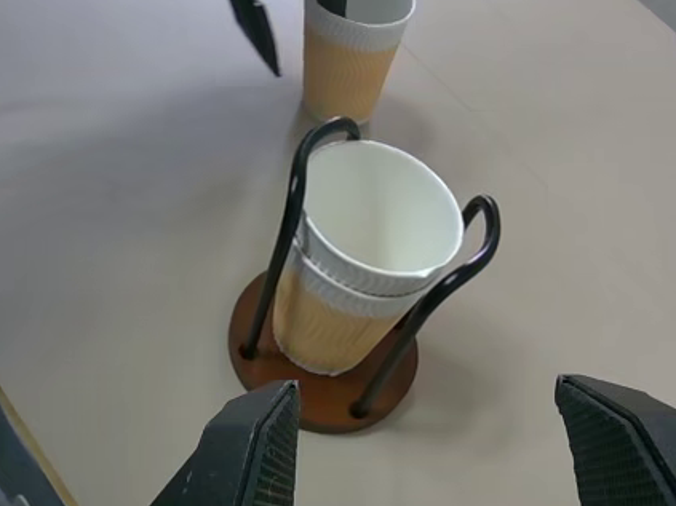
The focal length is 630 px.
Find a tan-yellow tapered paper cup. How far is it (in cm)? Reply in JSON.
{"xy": [349, 51], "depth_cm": 40.8}
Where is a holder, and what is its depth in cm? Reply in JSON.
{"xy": [349, 403], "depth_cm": 33.3}
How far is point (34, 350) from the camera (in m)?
0.302
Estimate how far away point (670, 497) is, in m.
0.069
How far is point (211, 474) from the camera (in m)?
0.073
